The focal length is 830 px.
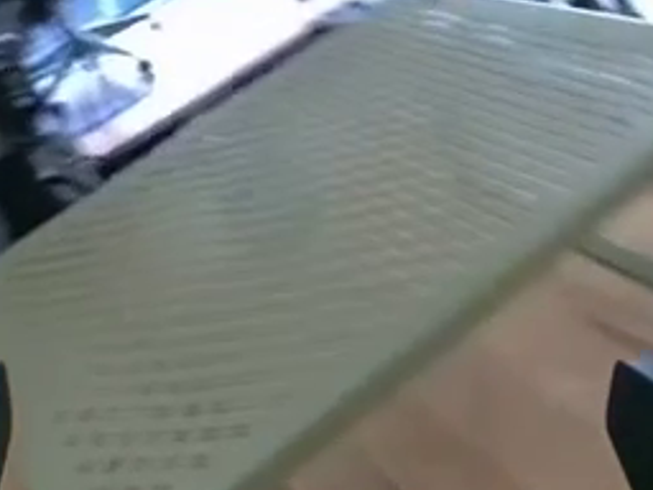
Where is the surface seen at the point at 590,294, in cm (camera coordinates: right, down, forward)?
(14.5, 2.8, 47.4)

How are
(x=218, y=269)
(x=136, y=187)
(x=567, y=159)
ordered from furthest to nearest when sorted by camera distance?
(x=136, y=187) → (x=218, y=269) → (x=567, y=159)

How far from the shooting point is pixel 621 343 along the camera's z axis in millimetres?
443

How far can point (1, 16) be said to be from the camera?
2.437 ft

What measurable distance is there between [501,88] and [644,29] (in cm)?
6.5

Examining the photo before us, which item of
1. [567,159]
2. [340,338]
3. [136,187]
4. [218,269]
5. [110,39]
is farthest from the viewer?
[110,39]

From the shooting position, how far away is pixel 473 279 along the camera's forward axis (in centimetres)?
28.9

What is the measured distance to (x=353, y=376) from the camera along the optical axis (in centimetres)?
27.3

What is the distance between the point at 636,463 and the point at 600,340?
36.0 cm

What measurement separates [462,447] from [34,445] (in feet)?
0.72

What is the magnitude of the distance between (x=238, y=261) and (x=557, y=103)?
0.484ft

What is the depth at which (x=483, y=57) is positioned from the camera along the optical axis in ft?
1.32

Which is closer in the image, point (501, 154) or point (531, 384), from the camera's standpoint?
point (501, 154)

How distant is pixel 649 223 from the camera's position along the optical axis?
1.647 feet

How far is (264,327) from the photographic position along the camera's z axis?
0.31m

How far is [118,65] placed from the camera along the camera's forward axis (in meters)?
3.09

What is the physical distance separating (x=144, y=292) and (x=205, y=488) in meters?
0.12

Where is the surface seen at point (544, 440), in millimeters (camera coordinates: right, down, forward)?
(104, 95, 413)

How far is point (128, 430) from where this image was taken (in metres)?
0.29

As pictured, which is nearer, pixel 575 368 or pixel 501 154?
pixel 501 154

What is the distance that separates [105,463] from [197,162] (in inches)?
7.32

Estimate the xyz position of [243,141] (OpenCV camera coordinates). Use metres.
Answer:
(-0.043, -0.053, 0.421)
